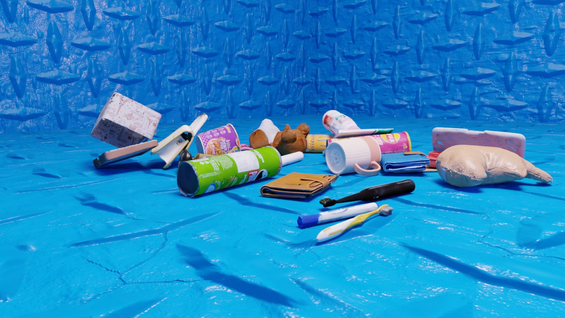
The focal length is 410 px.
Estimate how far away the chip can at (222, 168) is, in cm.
83.2
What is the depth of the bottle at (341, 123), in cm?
123.5
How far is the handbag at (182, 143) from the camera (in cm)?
109.8
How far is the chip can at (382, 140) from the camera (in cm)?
106.7
